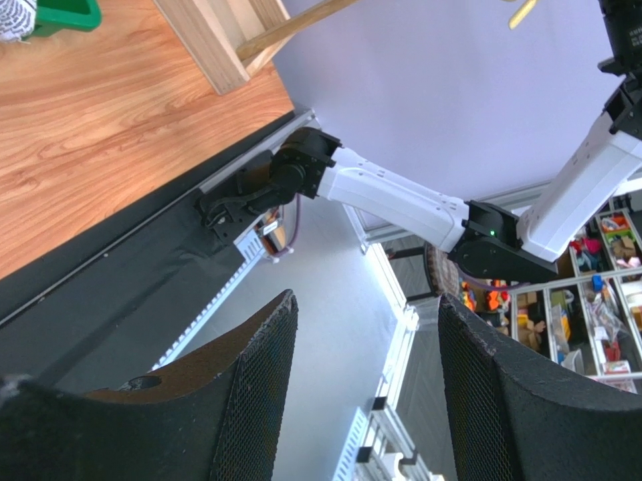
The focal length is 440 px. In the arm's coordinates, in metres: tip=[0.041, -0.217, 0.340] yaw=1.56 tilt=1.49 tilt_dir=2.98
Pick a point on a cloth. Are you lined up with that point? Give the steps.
Cloth: at (7, 22)
Spot straight below the gripper: left of the picture
Offset right in the picture ≈ -0.082 m, after correcting for the viewing angle (in raw pixels, the point is right of the landing spot)
Offset up in the picture ≈ 0.235 m
Picture right, in the arm's axes = (cos(yaw), sin(yaw)) = (cos(1.56), sin(1.56)) = (0.011, 1.000)
Picture up, in the arm's axes = (-sin(yaw), cos(yaw)) = (-1.000, 0.011)
Move = offset right * picture right + offset up * picture up = -0.082 * (0.011, 1.000) + 0.235 * (-1.000, 0.011) = (-0.236, -0.079) m
Target = tip + move = (0.041, -0.217) + (-0.236, -0.079) = (-0.195, -0.296) m
Distance to move = sqrt((-0.236)^2 + (-0.079)^2) = 0.249 m
Lined up (within 0.02 m)? 0.249 >= 0.02, so no
